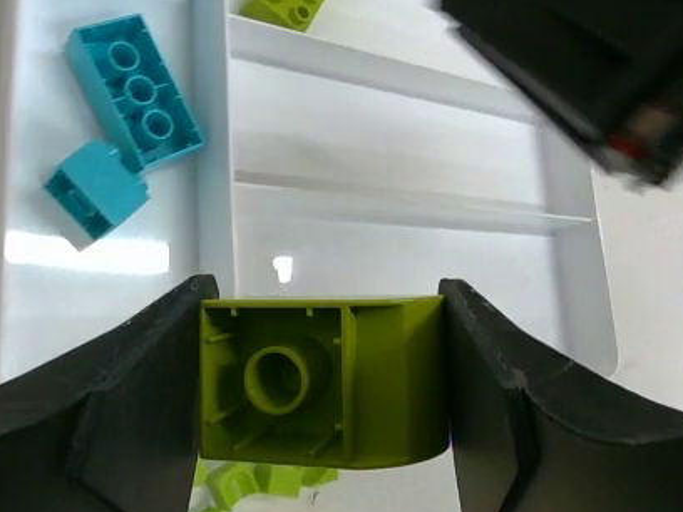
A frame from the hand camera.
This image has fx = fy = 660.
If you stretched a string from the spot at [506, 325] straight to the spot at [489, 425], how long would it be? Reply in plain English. A string stretched from the spot at [506, 325] to the spot at [489, 425] would measure 1.9 cm.
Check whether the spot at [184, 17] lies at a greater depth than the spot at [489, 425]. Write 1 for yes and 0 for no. 1
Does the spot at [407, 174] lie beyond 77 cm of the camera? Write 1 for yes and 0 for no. 0
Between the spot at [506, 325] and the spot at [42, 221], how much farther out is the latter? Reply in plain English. The spot at [42, 221] sits deeper in the scene than the spot at [506, 325], by 15.7 cm.
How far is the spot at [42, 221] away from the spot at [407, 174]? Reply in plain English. The distance of the spot at [42, 221] from the spot at [407, 174] is about 19.8 cm.
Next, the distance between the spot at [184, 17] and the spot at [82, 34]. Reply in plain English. The spot at [82, 34] lies at a distance from the spot at [184, 17] of about 6.3 cm.
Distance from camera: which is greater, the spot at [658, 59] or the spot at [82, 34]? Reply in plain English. Between the spot at [658, 59] and the spot at [82, 34], the object deeper in the scene is the spot at [82, 34].
